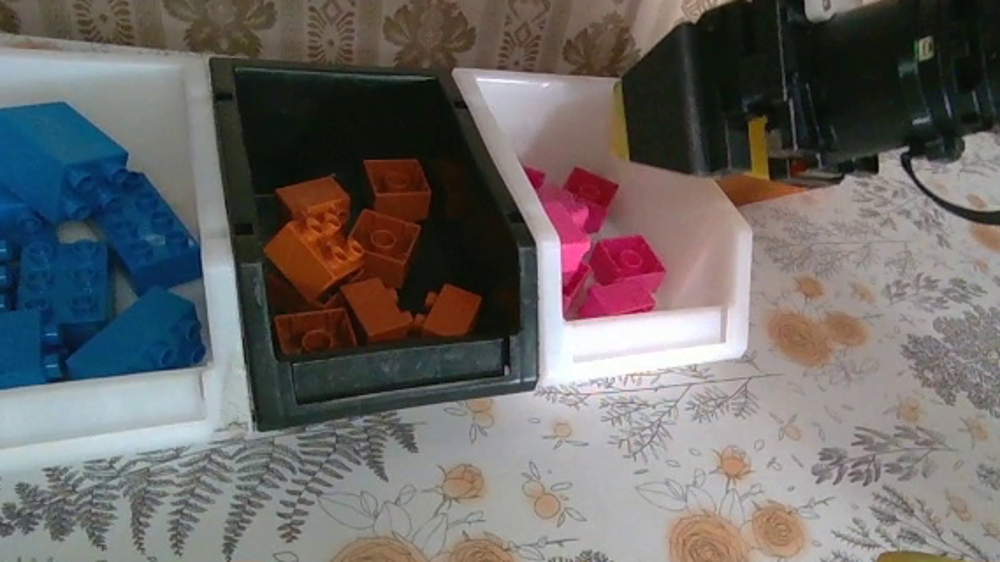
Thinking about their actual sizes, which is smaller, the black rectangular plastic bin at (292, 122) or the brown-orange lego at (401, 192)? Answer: The brown-orange lego.
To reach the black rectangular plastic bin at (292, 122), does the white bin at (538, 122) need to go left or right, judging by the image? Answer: Left.
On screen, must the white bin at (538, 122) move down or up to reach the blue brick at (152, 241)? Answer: Down.
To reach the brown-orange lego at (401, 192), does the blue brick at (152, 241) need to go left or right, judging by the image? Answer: Right.
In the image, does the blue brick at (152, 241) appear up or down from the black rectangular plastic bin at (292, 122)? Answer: Down.
